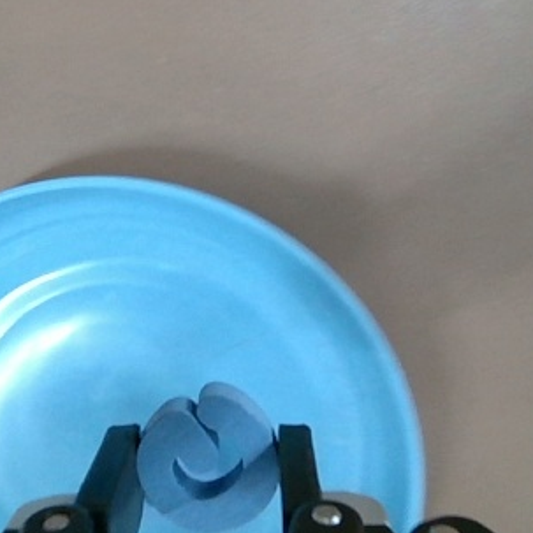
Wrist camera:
Does the round blue letter stretch wider than 0.71 inches?
Answer: yes
Which has the larger distance to the camera, the plate or the round blue letter?
Answer: plate
What distance separates the plate near x=37, y=352 from the round blue letter near x=206, y=458 in inches? Digits only.
Answer: 4.7
